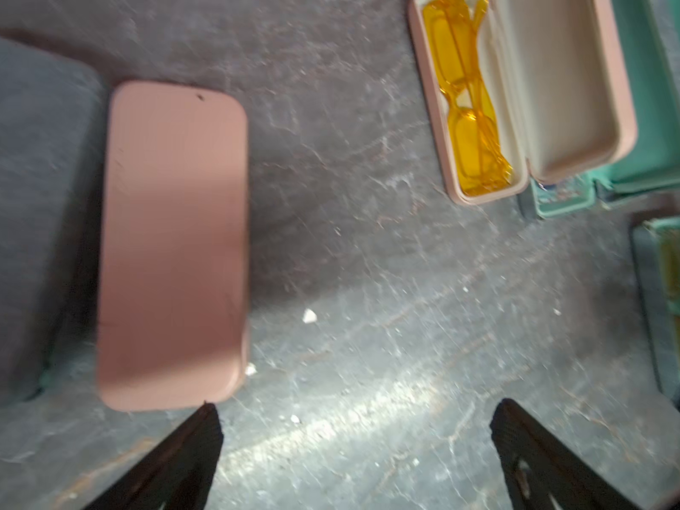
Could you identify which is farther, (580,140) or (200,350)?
(580,140)

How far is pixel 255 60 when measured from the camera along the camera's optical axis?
20.5 cm

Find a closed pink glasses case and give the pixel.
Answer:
[174, 243]

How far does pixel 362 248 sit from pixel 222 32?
170 mm

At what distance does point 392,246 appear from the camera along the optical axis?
0.217m

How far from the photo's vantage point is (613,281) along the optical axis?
0.861ft

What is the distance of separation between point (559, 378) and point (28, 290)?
36.2 centimetres

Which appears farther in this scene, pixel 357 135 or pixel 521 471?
pixel 357 135

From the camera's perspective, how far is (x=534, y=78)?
0.688 feet

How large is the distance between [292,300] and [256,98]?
0.134 metres

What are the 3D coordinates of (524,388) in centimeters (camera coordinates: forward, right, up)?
(23.3, 15.6, -10.5)

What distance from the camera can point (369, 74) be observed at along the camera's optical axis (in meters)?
0.222

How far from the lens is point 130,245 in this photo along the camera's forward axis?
6.07 inches

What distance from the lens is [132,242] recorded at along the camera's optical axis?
15.4 cm

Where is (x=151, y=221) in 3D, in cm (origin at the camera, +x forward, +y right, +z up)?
(15.6, -9.8, 1.7)

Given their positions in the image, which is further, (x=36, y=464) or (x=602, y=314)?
(x=602, y=314)

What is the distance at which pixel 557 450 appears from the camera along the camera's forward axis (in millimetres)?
68

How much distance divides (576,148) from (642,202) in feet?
0.575
